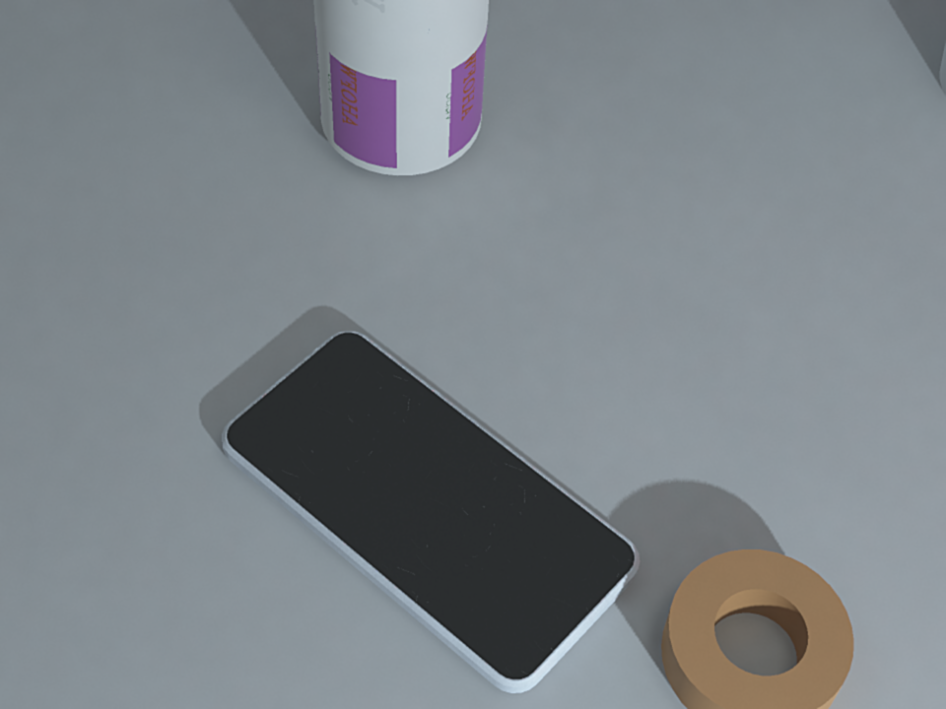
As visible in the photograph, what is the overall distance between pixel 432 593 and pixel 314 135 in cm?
22.7

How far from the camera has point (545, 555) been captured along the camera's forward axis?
56.3 centimetres

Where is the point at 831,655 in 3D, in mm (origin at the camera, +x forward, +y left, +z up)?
(533, -121, -101)

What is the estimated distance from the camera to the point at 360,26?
0.599 metres

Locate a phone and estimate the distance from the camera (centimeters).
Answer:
(433, 509), 57.2 centimeters

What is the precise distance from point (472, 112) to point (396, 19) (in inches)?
3.01

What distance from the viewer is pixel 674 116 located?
697mm

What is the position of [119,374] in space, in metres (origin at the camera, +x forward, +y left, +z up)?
(0.609, 0.136, -0.008)

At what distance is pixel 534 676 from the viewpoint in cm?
53.7

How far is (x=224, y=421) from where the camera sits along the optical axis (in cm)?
59.9

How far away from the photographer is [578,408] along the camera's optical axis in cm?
60.9

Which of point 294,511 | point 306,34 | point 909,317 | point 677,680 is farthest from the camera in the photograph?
point 306,34

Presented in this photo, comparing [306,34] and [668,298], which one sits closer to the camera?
[668,298]

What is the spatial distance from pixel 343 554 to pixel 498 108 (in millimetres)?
230

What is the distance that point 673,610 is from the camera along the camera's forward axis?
54.1 centimetres

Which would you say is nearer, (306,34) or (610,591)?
(610,591)

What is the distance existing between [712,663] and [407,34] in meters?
0.257

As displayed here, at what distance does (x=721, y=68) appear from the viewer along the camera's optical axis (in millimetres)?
715
